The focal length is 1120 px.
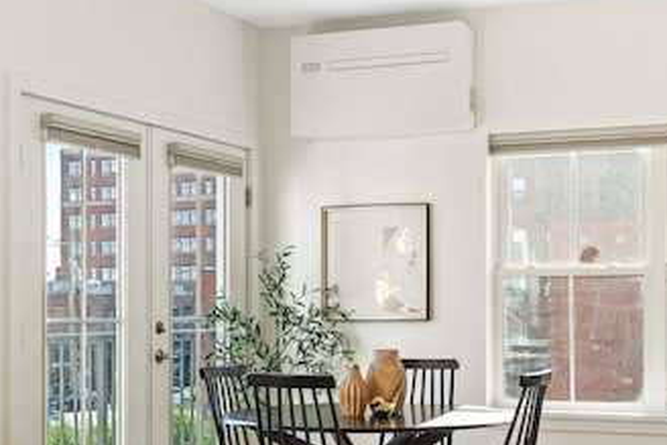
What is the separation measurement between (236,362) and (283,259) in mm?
685

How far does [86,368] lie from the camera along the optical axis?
505cm

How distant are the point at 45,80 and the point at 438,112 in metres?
2.00

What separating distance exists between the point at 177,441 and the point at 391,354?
65.6 inches

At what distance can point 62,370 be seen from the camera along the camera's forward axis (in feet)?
16.1

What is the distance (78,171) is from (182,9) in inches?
46.0

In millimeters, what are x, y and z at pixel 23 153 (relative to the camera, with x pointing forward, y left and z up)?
(4721, 1251, 276)

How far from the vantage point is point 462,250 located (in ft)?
19.2

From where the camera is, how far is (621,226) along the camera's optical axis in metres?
5.60

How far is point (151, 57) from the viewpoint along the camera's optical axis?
5539mm

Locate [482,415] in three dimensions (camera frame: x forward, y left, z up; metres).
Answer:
(4.34, -0.58, -0.76)

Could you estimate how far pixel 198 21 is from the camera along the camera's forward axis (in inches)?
233

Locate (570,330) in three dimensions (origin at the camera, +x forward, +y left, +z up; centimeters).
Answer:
(568, -122, -55)

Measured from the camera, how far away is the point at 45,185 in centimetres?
486

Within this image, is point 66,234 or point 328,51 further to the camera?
point 328,51

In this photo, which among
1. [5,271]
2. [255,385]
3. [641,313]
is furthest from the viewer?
[641,313]

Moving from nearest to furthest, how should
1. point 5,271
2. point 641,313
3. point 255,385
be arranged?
1. point 255,385
2. point 5,271
3. point 641,313

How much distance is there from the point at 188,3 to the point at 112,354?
1.84m

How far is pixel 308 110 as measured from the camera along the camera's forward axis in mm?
6160

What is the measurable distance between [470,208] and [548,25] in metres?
1.02

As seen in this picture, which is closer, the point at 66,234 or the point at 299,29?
the point at 66,234

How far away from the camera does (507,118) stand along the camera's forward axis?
5793 millimetres

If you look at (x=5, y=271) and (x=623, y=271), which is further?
(x=623, y=271)
